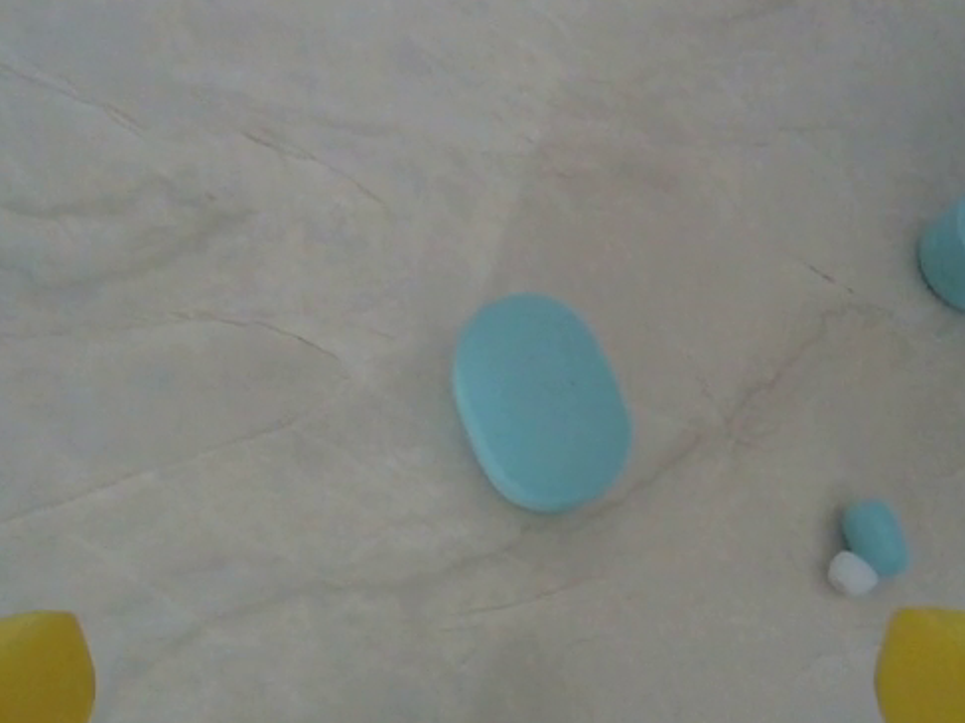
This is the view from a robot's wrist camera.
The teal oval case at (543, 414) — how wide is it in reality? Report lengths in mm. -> approximately 42 mm
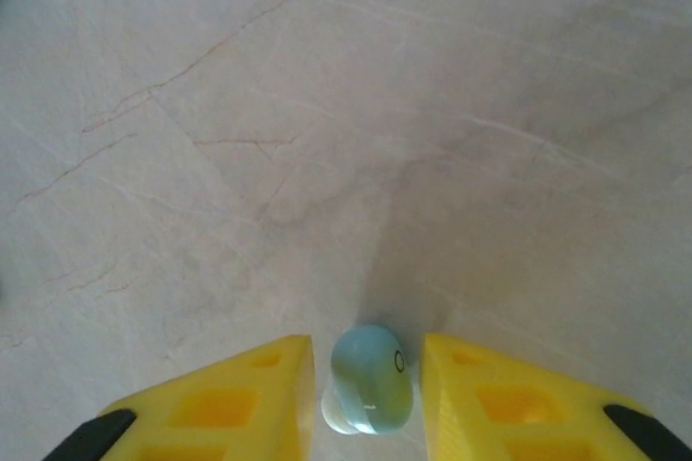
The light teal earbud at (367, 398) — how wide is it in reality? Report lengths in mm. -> approximately 16 mm
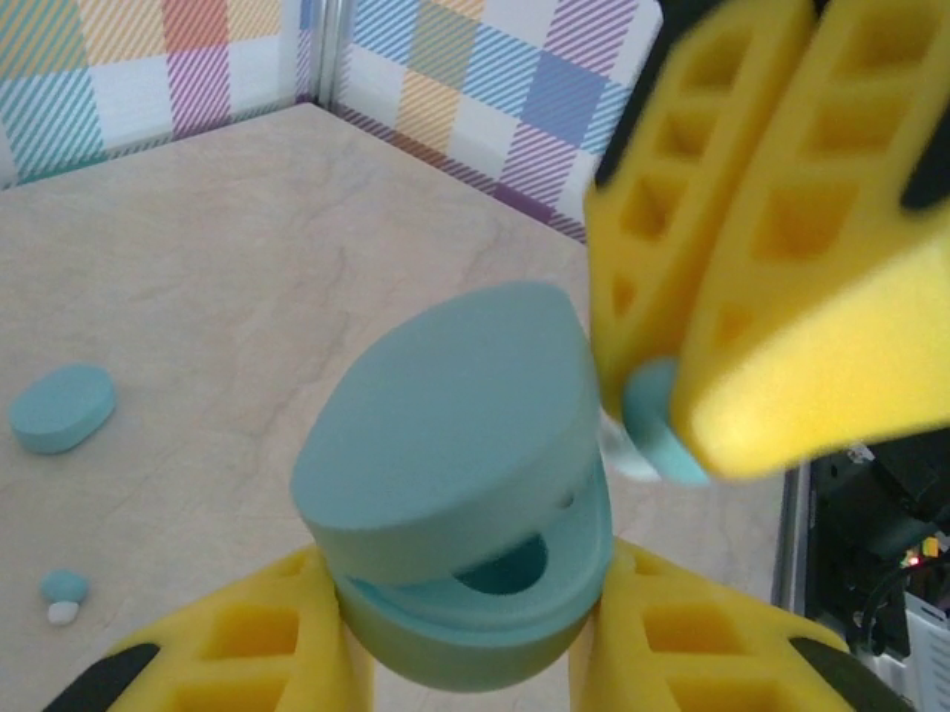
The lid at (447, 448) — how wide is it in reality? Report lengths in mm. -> approximately 40 mm
